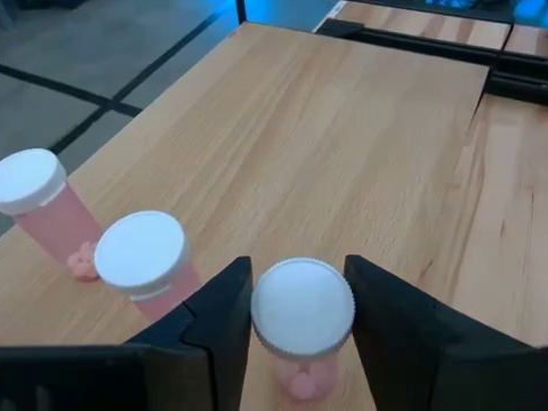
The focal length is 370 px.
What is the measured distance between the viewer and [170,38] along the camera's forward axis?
2226mm

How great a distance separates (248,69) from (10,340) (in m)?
0.219

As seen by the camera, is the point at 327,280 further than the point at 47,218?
No

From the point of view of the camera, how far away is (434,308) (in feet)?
0.235

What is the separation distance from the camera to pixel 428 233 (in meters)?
0.177

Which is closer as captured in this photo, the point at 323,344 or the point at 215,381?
the point at 215,381

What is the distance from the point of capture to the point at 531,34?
1.769 feet

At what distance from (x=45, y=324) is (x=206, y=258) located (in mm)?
76

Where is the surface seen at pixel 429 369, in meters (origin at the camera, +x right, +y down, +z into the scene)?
(0.026, 0.027, 0.062)

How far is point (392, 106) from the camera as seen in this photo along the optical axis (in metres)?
0.236

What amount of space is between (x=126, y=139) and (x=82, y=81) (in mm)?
2099

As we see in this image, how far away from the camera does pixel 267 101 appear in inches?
9.74

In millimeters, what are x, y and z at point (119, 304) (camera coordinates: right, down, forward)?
(-70, 45, 164)

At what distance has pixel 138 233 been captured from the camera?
11.0 cm

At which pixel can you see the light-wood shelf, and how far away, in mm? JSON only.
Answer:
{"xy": [353, 136], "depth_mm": 221}

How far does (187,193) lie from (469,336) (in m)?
0.165

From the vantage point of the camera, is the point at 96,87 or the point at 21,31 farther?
the point at 21,31

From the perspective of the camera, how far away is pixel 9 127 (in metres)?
1.771
